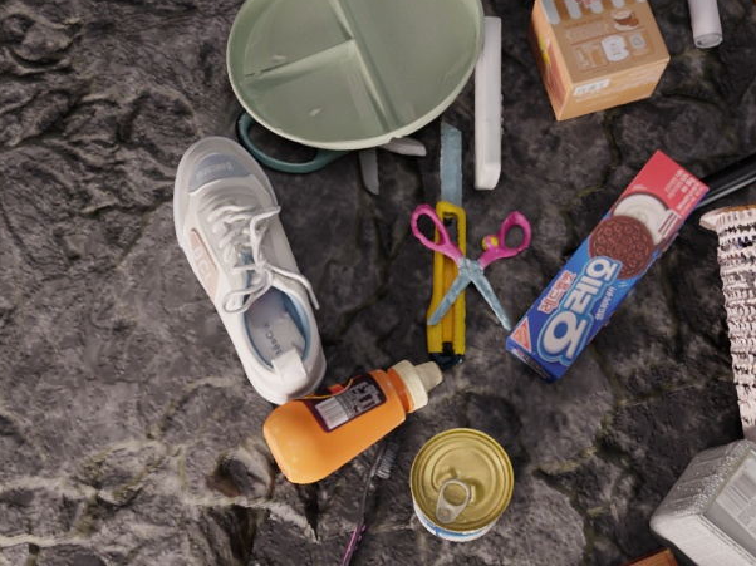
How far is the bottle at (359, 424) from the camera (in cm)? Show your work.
Endpoints: (273, 457), (441, 372)
Actual span ≈ 15.1 cm
Apparent span = sqrt((441 - 273)^2 + (457 - 372)^2) = 188 px
Focal length ≈ 1150 px
Depth = focal length * actual span / apparent span = 1150 * 15.1 / 188 = 92.4 cm
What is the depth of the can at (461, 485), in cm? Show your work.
Endpoints: (461, 428), (461, 542)
Actual span ≈ 8.8 cm
Apparent span = 542 - 428 = 114 px
Depth = focal length * actual span / apparent span = 1150 * 8.8 / 114 = 88.8 cm
